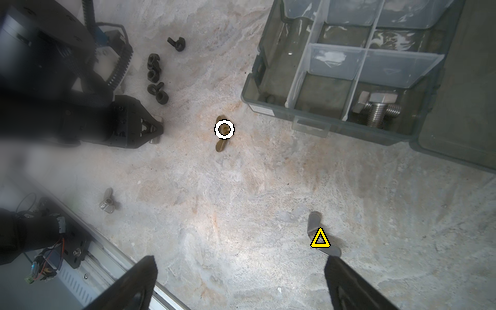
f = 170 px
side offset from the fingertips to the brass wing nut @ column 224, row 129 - 2 centimeters left
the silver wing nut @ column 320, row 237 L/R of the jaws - Right
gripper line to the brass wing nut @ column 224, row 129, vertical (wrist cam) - 1 centimeter up
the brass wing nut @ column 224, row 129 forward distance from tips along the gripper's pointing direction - 21 centimeters
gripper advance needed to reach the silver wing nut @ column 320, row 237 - 9 centimeters
